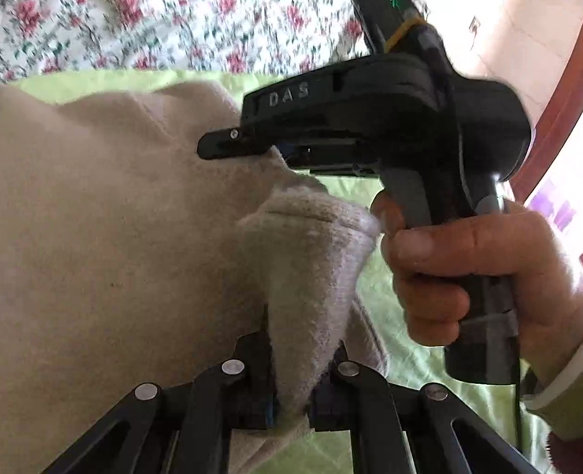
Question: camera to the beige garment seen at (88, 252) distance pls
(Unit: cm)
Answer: 12.1 centimetres

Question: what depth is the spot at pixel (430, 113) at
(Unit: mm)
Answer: 84 millimetres

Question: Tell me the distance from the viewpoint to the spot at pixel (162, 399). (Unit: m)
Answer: 0.066 metres

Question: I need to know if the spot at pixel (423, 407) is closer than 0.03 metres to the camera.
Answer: no

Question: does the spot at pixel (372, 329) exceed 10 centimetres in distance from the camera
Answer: yes

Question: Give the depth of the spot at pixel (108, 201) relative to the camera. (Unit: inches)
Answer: 5.5 inches

